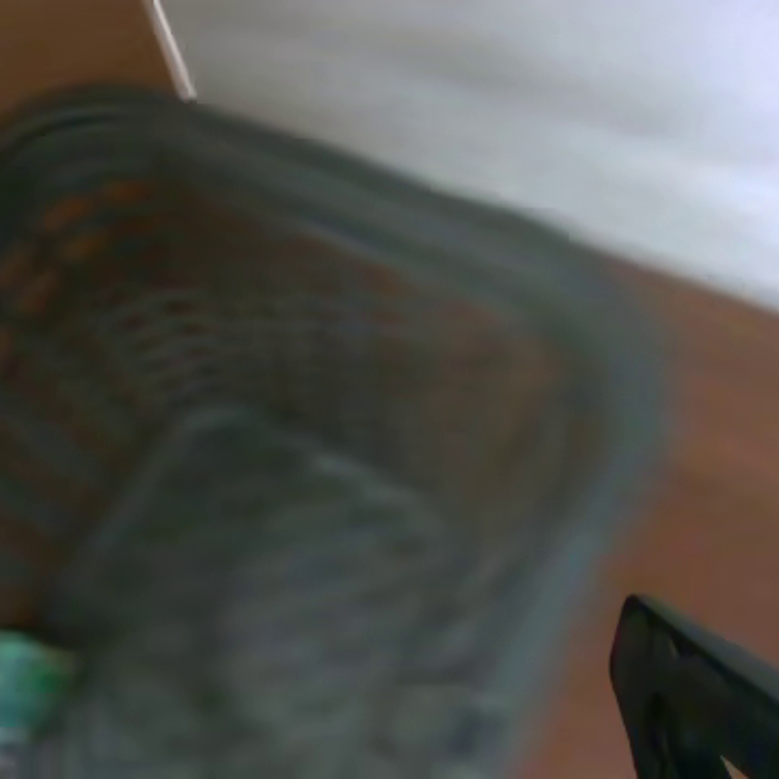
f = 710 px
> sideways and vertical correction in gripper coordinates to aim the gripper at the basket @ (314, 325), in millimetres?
12 mm to the right, then 60 mm down
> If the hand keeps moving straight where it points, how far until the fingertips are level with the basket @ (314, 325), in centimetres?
27.7 cm
